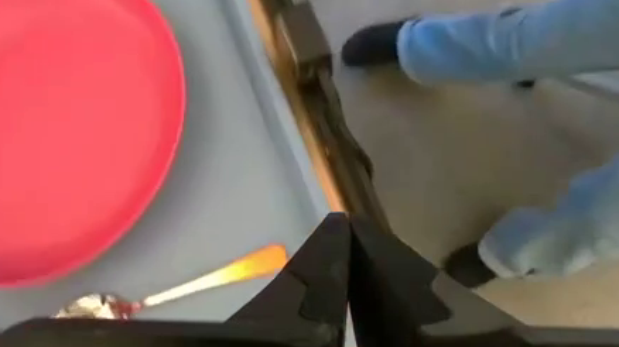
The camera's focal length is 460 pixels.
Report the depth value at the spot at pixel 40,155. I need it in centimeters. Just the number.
35.6

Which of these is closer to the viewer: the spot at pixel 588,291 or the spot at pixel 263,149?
spot at pixel 263,149

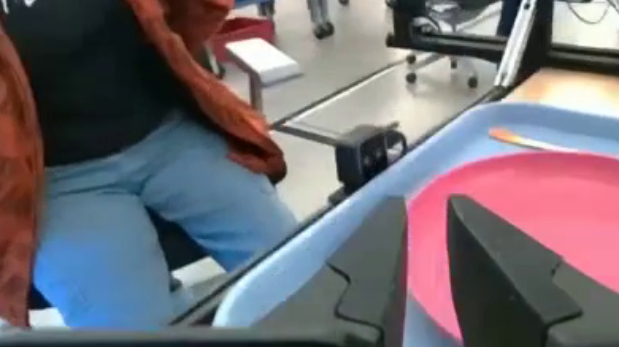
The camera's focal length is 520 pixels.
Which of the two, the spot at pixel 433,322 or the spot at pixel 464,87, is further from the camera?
spot at pixel 464,87

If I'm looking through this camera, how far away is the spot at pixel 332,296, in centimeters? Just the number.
6.5

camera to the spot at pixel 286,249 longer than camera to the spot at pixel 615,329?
yep

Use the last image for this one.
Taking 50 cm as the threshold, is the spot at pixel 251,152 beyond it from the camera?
yep

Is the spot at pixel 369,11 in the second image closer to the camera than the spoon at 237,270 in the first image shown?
nope

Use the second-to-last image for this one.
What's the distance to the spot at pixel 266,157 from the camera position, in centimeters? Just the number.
34.8

